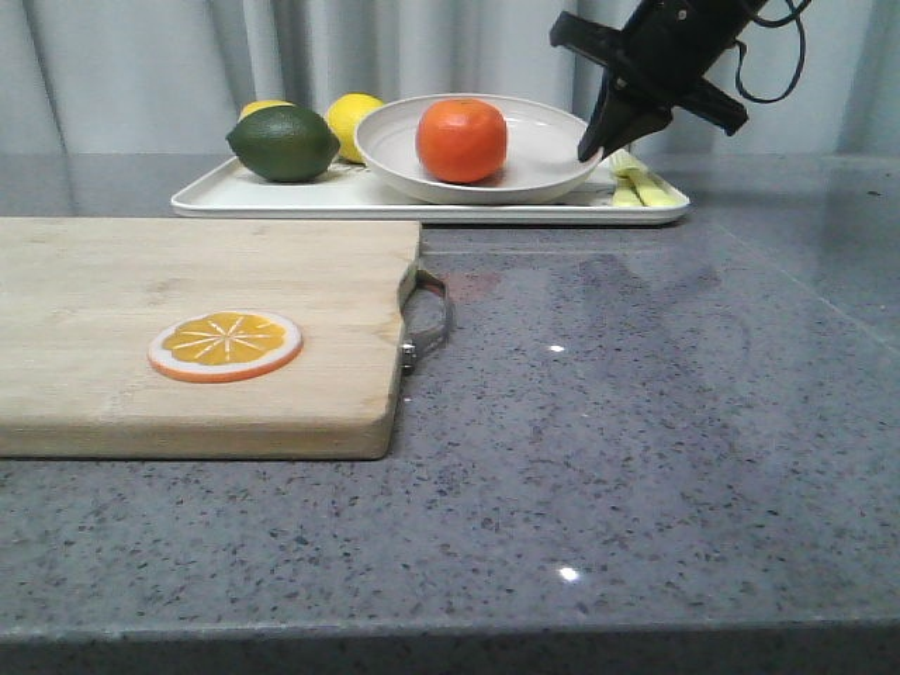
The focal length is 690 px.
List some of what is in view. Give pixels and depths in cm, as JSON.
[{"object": "green lime", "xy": [270, 145], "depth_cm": 57.2}, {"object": "wooden cutting board", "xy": [229, 369], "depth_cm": 24.7}]
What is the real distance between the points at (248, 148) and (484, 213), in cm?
22.8
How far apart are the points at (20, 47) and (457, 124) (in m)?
0.500
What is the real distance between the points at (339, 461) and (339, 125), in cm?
49.0
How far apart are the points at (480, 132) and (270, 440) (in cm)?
33.5
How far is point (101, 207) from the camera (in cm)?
79.5
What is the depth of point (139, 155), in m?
0.760
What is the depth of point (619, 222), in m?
0.478
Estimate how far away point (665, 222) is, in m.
0.483
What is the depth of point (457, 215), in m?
0.481
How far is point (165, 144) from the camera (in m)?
0.747
